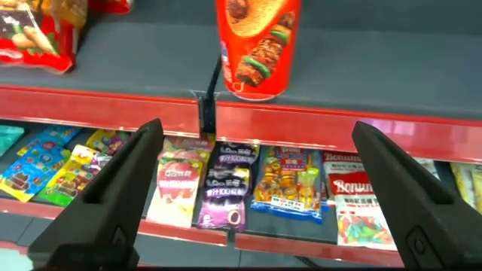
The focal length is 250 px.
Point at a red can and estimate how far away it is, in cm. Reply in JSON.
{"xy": [256, 45], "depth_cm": 18.8}
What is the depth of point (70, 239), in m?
0.066
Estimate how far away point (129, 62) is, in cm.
28.0
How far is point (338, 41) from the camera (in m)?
0.294
